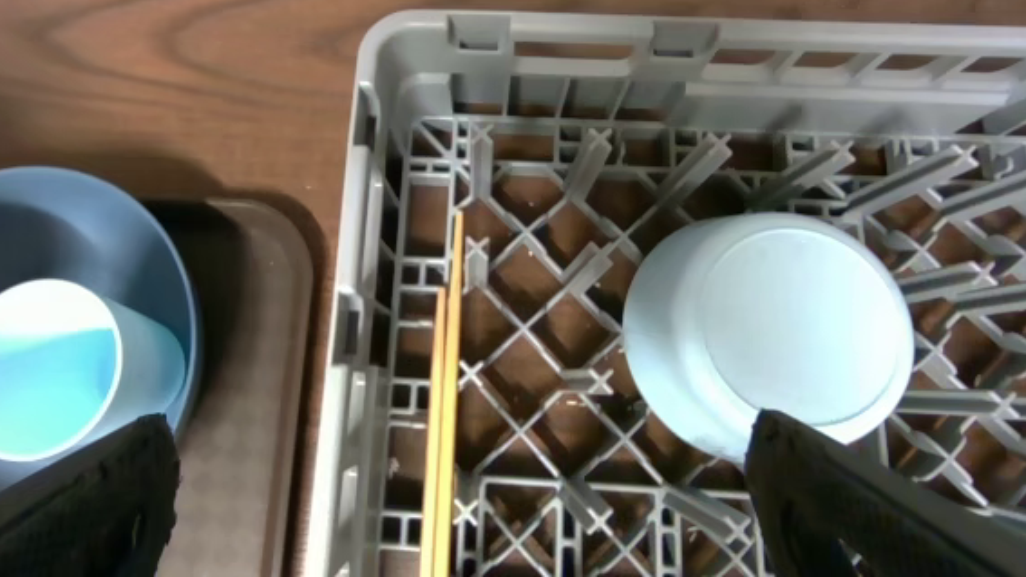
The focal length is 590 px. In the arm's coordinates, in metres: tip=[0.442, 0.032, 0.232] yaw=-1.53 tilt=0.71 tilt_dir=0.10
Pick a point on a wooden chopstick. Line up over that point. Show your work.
Wooden chopstick: pixel (440, 315)
Where the gripper would land: (469, 430)
Error right in the picture ≈ -0.015 m
Error up in the picture ≈ 0.060 m
Picture right, in the arm's axes = (cos(yaw), sin(yaw)) = (cos(-1.53), sin(-1.53)) = (0.041, -0.999)
Picture up, in the arm's axes = (-sin(yaw), cos(yaw)) = (0.999, 0.041)
Move = error right × picture right + error up × picture up = -0.015 × (0.041, -0.999) + 0.060 × (0.999, 0.041) = (0.059, 0.017) m
New position = tip + move = (0.442, 0.032) + (0.059, 0.017) = (0.501, 0.049) m
Length of the move = √(0.059² + 0.017²) = 0.061 m
Lined up before moving (within 0.02 m)? 0.061 ≥ 0.02, so no
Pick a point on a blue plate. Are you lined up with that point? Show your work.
Blue plate: pixel (22, 225)
Where the gripper would land: (469, 430)
Error right in the picture ≈ -0.265 m
Error up in the picture ≈ 0.113 m
Picture right, in the arm's axes = (cos(yaw), sin(yaw)) = (cos(-1.53), sin(-1.53)) = (0.041, -0.999)
Picture up, in the arm's axes = (-sin(yaw), cos(yaw)) = (0.999, 0.041)
Move = error right × picture right + error up × picture up = -0.265 × (0.041, -0.999) + 0.113 × (0.999, 0.041) = (0.102, 0.269) m
New position = tip + move = (0.442, 0.032) + (0.102, 0.269) = (0.544, 0.301) m
Length of the move = √(0.102² + 0.269²) = 0.288 m
Lined up (within 0.02 m)? 0.288 ≥ 0.02, so no
